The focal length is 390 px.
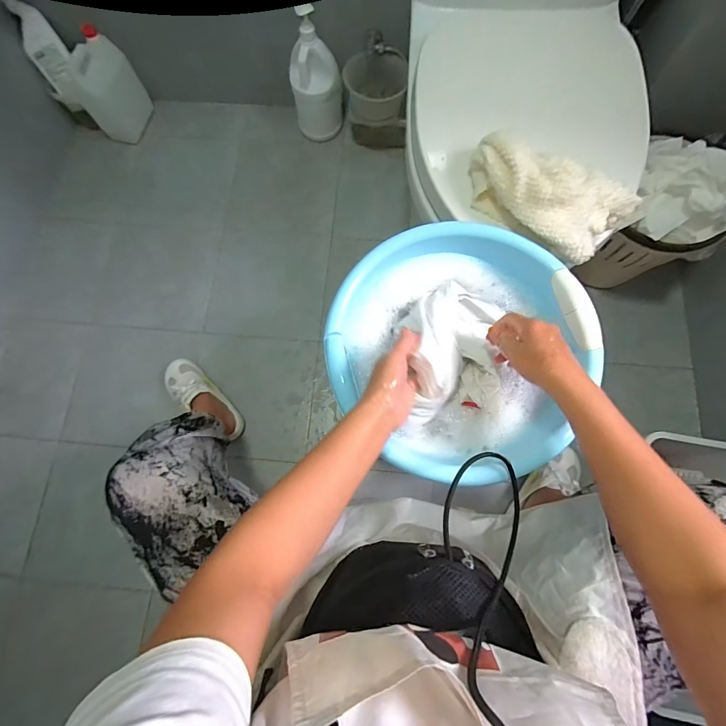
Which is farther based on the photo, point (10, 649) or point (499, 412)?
point (10, 649)

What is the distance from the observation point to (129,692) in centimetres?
19.7

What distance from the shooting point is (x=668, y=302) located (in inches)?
37.27

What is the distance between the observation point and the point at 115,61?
1.03m

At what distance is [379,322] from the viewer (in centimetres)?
55.4

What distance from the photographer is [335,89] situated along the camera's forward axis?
1.02 m

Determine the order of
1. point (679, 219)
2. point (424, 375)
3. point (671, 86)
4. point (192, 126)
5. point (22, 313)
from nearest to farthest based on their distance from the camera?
point (424, 375), point (679, 219), point (671, 86), point (22, 313), point (192, 126)

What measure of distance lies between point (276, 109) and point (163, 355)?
780 millimetres

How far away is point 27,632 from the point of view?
85.2 centimetres

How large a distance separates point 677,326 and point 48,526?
1.58m

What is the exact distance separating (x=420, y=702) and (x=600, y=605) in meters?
0.29

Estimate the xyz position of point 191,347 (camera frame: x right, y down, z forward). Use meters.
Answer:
(-0.447, -0.040, 1.001)

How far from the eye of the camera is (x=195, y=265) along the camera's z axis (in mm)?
1040

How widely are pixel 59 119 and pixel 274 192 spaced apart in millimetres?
640

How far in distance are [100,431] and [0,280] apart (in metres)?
0.47

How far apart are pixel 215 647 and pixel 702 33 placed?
1.13 m

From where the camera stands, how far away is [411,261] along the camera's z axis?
551 millimetres

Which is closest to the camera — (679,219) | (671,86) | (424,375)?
(424,375)

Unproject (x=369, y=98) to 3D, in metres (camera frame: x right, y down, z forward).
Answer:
(0.016, -0.663, 0.963)

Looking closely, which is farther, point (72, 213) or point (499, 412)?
point (72, 213)

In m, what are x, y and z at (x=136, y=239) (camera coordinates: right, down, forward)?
(-0.628, -0.342, 1.067)

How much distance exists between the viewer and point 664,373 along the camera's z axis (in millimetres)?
931

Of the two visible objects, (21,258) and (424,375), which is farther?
(21,258)
